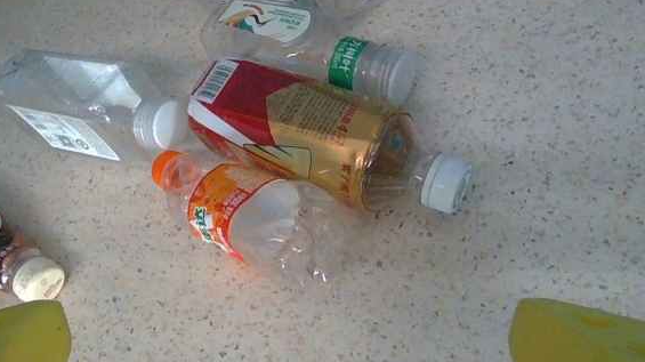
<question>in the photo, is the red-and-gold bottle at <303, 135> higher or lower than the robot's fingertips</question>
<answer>higher</answer>
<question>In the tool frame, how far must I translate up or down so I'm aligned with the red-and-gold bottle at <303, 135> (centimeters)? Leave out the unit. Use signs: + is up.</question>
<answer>-3.1</answer>
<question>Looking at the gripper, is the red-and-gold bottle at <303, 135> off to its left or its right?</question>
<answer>right</answer>
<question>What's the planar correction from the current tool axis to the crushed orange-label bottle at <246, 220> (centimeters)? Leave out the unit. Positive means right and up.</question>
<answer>[-2.1, -6.6]</answer>
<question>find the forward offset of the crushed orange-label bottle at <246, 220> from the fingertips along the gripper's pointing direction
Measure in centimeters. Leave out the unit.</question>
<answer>13.4</answer>
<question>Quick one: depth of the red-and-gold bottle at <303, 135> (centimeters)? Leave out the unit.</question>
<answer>25.9</answer>
